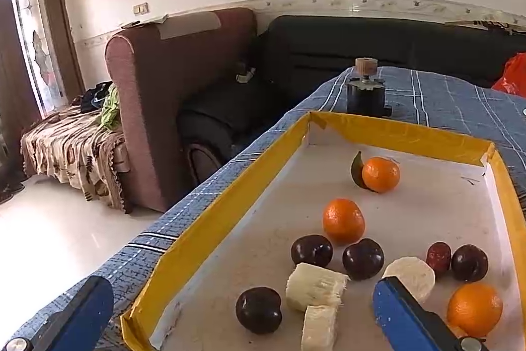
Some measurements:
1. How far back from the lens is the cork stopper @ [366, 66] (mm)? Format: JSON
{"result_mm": 401}
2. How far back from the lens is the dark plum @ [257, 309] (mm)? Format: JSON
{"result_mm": 165}
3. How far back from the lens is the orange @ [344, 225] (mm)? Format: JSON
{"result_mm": 213}
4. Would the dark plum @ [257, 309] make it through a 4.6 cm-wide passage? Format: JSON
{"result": true}
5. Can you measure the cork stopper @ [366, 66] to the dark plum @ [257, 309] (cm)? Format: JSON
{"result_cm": 38}
